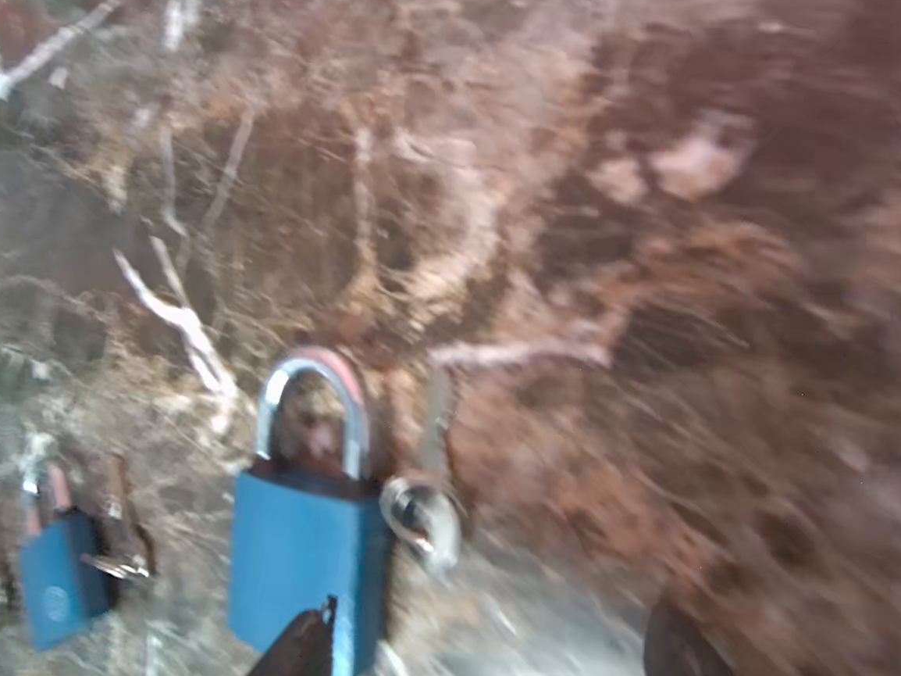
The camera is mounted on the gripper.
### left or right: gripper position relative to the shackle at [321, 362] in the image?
right

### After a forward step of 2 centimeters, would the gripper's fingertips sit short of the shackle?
Yes

